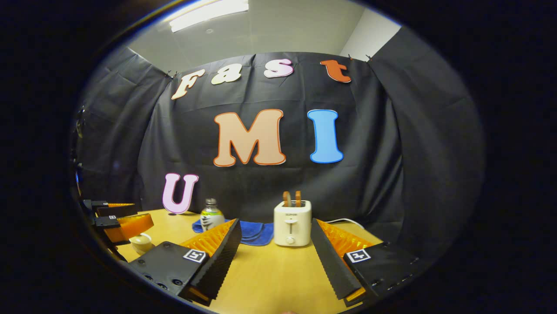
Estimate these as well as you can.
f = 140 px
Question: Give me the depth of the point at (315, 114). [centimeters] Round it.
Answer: around 71 centimeters

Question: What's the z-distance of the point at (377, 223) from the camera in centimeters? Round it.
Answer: around 60 centimeters

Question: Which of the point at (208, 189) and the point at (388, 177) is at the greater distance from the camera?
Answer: the point at (208, 189)

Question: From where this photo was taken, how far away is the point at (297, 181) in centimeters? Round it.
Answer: around 73 centimeters

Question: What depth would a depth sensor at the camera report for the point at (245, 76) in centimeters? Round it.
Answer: around 78 centimeters

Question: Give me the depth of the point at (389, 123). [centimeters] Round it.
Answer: around 62 centimeters

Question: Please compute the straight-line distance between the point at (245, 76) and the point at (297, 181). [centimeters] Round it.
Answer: around 84 centimeters

